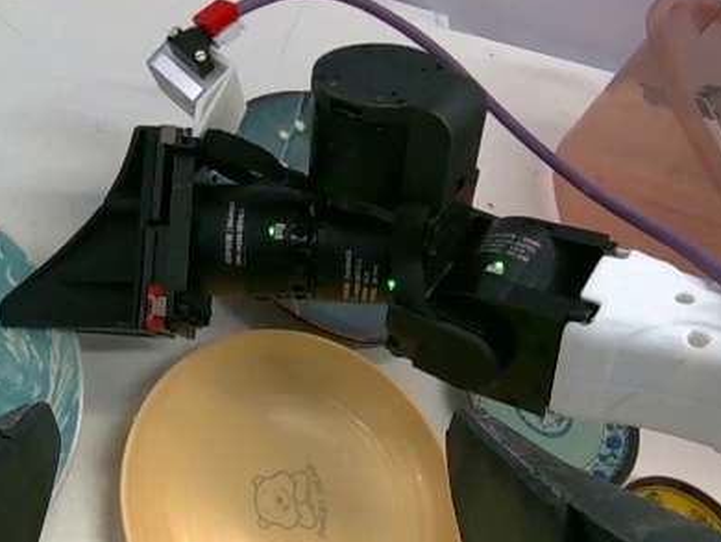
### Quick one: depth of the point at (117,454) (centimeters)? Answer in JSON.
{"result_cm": 37.1}

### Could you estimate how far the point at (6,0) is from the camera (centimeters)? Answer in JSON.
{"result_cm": 50.9}

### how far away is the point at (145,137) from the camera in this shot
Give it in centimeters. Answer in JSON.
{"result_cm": 34.2}

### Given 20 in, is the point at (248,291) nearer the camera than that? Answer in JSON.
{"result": true}

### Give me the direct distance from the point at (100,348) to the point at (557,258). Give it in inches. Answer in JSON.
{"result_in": 9.8}

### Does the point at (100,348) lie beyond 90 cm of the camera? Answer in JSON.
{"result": false}

